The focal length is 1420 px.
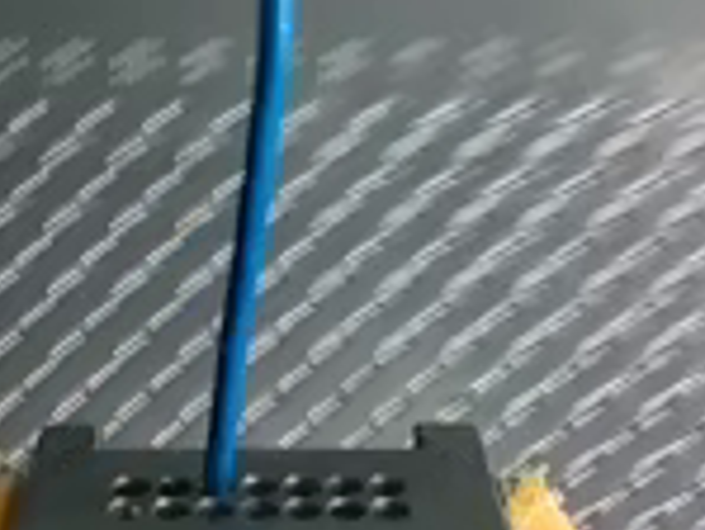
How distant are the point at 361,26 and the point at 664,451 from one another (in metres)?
0.16

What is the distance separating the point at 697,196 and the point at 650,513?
0.10 metres

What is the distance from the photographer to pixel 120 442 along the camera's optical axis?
1.467 feet

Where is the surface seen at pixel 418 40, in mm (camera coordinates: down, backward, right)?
(-63, -406, 18)

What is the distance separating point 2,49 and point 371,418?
0.16m

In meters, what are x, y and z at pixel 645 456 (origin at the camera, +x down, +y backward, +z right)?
(0.060, -0.448, 0.090)

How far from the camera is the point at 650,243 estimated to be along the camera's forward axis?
0.43 metres

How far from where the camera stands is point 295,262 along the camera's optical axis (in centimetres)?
42.8

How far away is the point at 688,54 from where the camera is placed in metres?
0.41

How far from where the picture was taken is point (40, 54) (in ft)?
1.33

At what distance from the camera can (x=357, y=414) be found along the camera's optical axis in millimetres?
443

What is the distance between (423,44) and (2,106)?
12.3cm

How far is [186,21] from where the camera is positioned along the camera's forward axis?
0.40m

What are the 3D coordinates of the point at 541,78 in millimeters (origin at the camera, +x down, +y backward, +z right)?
(-52, -410, 53)

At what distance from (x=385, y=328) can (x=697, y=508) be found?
115 mm

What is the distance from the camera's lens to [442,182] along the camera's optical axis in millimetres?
420

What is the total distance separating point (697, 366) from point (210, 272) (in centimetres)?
14.9

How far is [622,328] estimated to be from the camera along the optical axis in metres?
0.43
